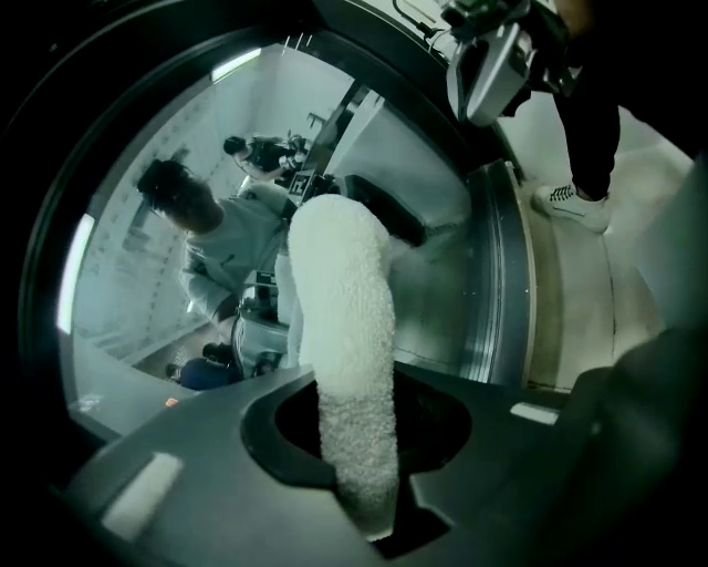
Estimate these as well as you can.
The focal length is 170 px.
1. How far does the spot at column 383, row 420 lie from the point of view of this shot?
(1) 2.4 inches
(2) 0.6 inches
(3) 1.2 inches
(1) 2.4 inches
2. depth from camera for the spot at column 410, row 206
(1) 14.2 inches
(2) 26.8 inches
(3) 50.5 inches
(4) 7.6 inches
(2) 26.8 inches
3. Estimate, in the real 3D scene, the distance from the spot at column 254, row 212 to the spot at column 229, row 315.
(1) 8.7 inches
(2) 5.6 inches
(3) 13.4 inches
(3) 13.4 inches
4. Given the spot at column 229, row 315 and the spot at column 254, row 212, return the one farther from the camera.
(1) the spot at column 254, row 212
(2) the spot at column 229, row 315
(1) the spot at column 254, row 212
5. the spot at column 341, row 363 further from lens than the spot at column 198, row 280
(1) No
(2) Yes
(1) No
6. For this image, determine the depth of the spot at column 268, row 238.
(1) 38.4 inches
(2) 20.1 inches
(2) 20.1 inches
